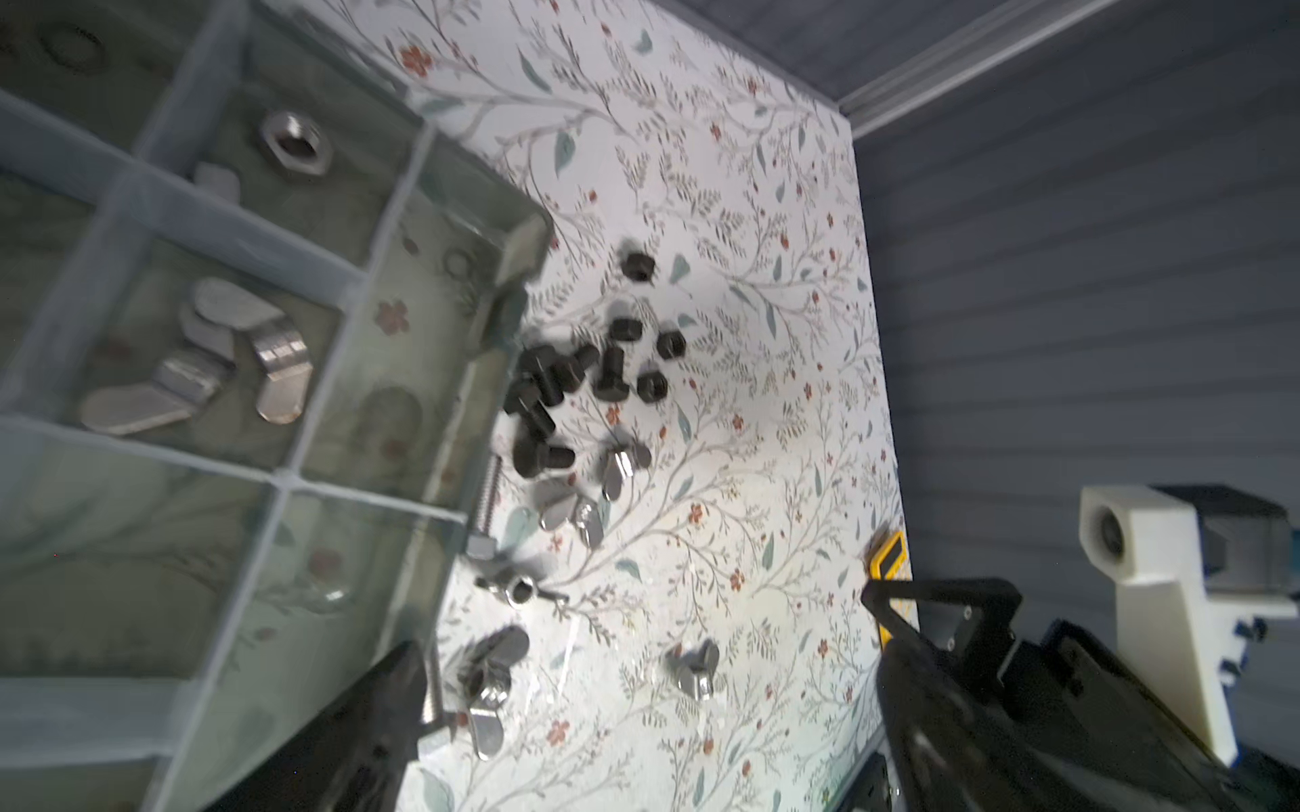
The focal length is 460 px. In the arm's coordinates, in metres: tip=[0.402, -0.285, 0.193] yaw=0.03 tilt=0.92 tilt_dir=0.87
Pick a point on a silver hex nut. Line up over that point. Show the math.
Silver hex nut: at (295, 144)
Going straight down, the gripper lands at: (437, 579)
Offset right in the image ~ -0.064 m
Offset up in the image ~ 0.174 m
Image right, in the arm's axes = (cos(yaw), sin(yaw)) = (cos(0.03), sin(0.03)) = (1.000, 0.030)
Image up, in the arm's axes = (-sin(yaw), cos(yaw)) = (-0.030, 1.000)
Move = offset right * image right + offset up * image up = -0.064 * (1.000, 0.030) + 0.174 * (-0.030, 1.000) = (-0.069, 0.172) m
Target = tip + move = (0.402, -0.285) + (-0.069, 0.172) = (0.333, -0.113) m
Length of the move = sqrt((-0.069)**2 + 0.172**2) = 0.185 m
Lined up already (within 0.02 m)? 0.185 >= 0.02, so no
